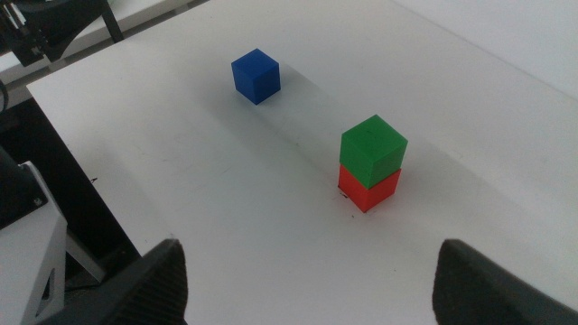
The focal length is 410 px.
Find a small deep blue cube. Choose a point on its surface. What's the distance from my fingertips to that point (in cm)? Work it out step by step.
Where the fingertips would meet: at (311, 270), depth ≈ 11.9 cm
Small deep blue cube: at (256, 68), depth ≈ 58.3 cm
Forward = object depth - fingertip depth = 58.3 - 11.9 = 46.4 cm
Right of the fingertips ≈ -5.4 cm
Down from the fingertips ≈ -16.5 cm
Distance = √(forward² + right² + down²) = √(46.4² + (-5.4)² + (-16.5)²) = 49.5 cm
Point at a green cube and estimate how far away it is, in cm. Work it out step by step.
Location: (374, 145)
Edges: (350, 129), (394, 171)
Apparent span = √((394 - 350)² + (171 - 129)²) = 61 px
Actual span ≈ 6.9 cm
Depth = focal length · actual span / apparent span = 410 · 6.9 / 61 = 46.4 cm
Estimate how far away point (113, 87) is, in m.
0.646
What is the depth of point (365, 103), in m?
0.601
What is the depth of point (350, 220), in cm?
48.8
